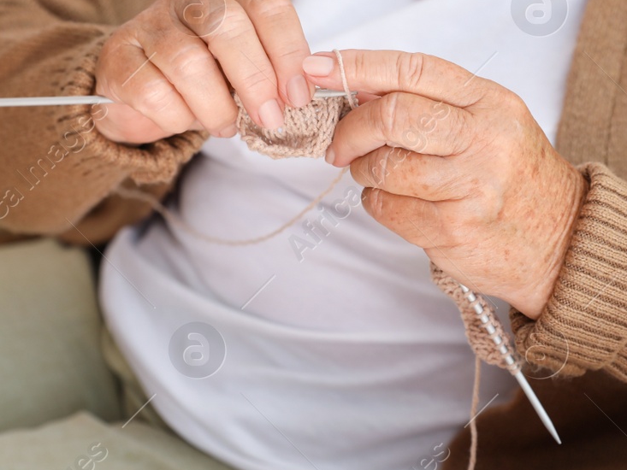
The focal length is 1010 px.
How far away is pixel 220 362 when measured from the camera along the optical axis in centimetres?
95

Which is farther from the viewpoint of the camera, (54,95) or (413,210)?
(54,95)

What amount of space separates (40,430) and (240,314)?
214mm

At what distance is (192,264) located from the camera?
100 centimetres

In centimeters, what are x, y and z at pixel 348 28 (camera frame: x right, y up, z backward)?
(3, 19, -92)

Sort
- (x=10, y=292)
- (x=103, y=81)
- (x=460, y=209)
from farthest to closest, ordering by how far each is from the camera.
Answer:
(x=10, y=292) > (x=103, y=81) > (x=460, y=209)

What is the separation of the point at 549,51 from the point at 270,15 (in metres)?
0.29

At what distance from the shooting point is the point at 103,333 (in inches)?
42.8

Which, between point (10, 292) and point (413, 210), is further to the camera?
point (10, 292)

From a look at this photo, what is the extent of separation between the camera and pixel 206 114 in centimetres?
70

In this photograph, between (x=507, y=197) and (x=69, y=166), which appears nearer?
(x=507, y=197)

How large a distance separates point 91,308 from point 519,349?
56cm

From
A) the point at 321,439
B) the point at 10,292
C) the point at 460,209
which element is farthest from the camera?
the point at 10,292

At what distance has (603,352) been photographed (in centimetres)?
68

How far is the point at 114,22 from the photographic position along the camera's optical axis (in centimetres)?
101

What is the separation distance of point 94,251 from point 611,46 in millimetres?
656

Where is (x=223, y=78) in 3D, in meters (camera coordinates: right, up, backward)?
(-0.06, 0.11, -0.69)

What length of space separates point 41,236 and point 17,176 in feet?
0.96

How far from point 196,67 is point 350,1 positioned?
297 mm

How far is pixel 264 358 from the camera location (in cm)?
94

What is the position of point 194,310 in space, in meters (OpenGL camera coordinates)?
(-0.11, -0.07, -0.98)

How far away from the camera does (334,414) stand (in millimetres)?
908

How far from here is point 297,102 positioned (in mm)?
654
